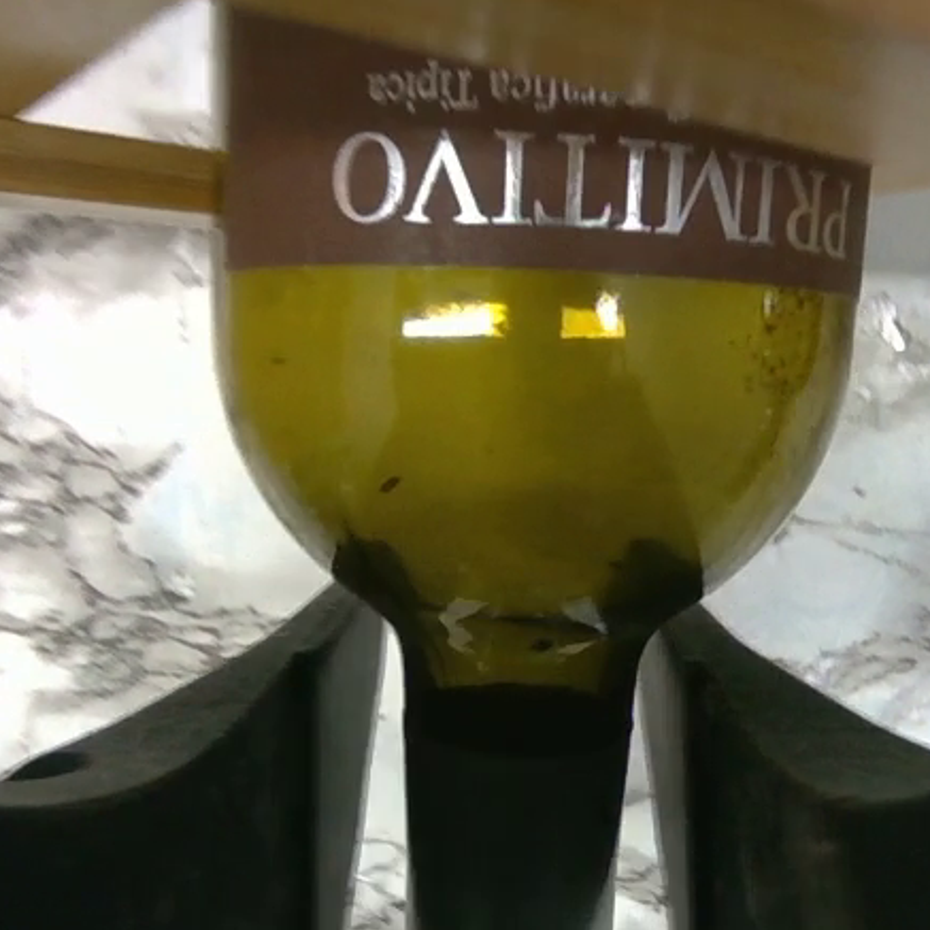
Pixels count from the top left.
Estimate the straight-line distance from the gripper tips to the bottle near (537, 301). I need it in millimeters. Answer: about 75 mm
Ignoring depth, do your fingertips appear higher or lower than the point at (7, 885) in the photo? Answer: higher
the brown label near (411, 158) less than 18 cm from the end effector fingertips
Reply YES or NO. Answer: YES
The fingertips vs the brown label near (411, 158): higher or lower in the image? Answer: lower
